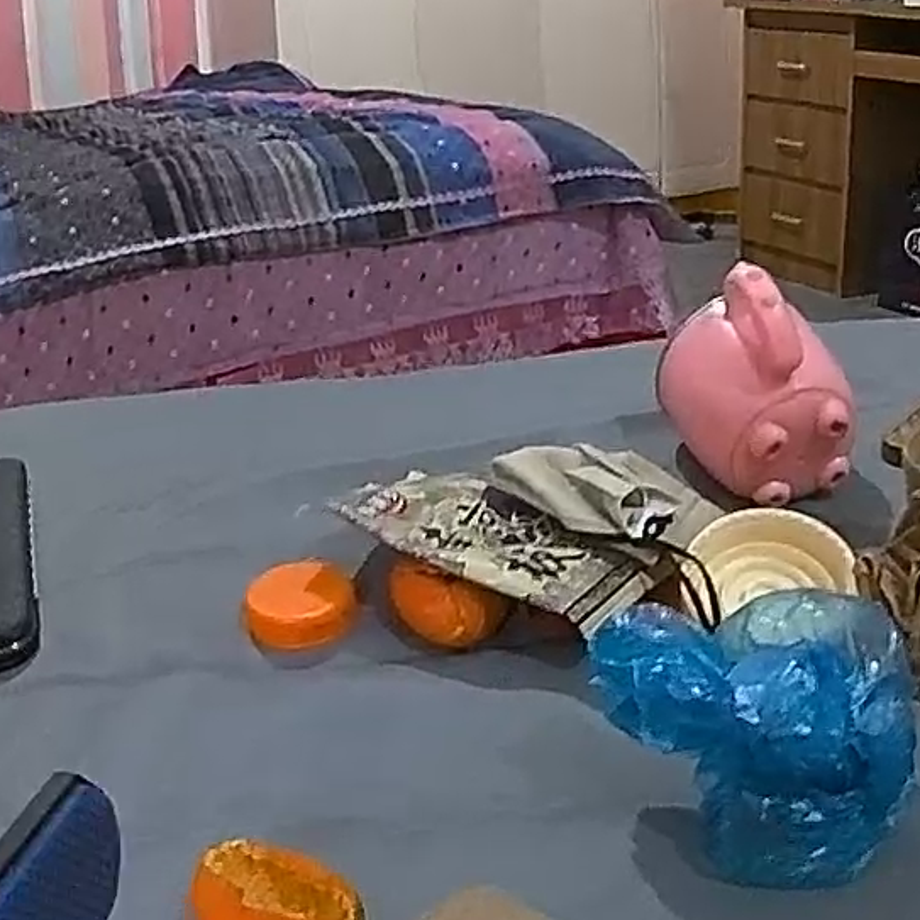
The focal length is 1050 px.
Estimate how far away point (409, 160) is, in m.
1.30
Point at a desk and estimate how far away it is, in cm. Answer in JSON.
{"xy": [856, 126], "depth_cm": 232.4}
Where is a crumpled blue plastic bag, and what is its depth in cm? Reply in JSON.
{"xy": [788, 727], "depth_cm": 24.3}
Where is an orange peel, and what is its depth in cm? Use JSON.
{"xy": [280, 914], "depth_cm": 22.2}
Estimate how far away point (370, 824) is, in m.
0.28
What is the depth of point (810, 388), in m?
0.41
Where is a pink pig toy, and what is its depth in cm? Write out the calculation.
Pixel: (754, 414)
Edges: (684, 319), (827, 493)
Apparent span = √((827 - 684)² + (493 - 319)²) = 225 px
Physical span ≈ 9.7 cm
Depth = focal length · physical span / apparent span = 1050 · 9.7 / 225 = 45.3 cm
